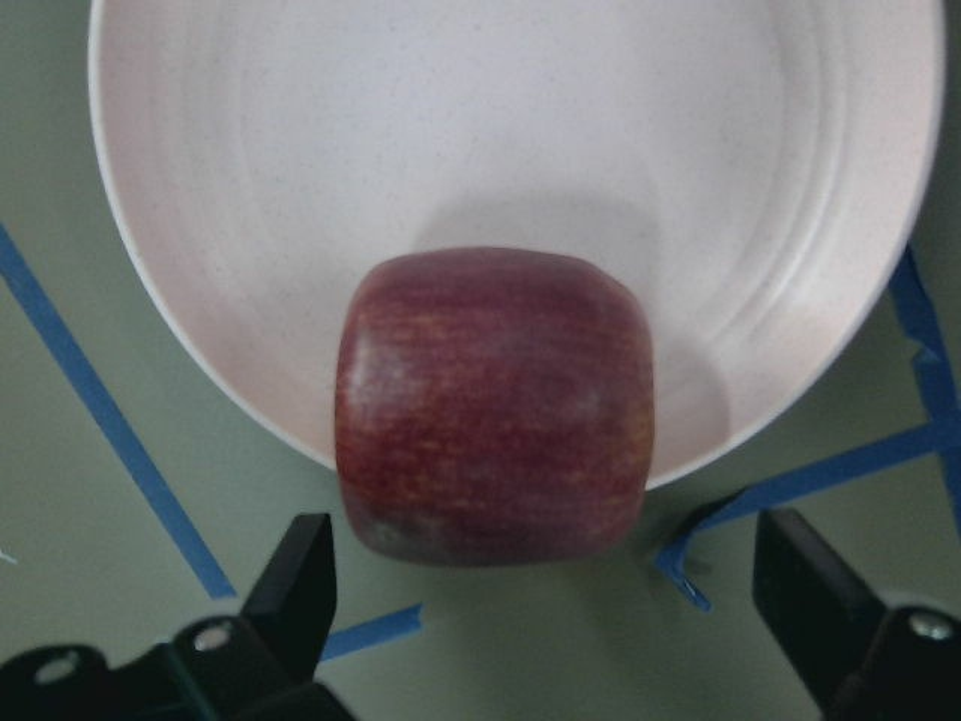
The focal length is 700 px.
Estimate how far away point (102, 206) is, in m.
0.201
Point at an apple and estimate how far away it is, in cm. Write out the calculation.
Position in the image: (496, 398)
Opposite edges: (335, 406), (652, 406)
Size in pixels = 652 - 335 = 317 px
True size ≈ 6.5 cm
Depth = focal length × true size / size in pixels = 700 × 6.5 / 317 = 14.4 cm
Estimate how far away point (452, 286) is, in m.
0.143
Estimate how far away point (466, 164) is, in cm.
18.7
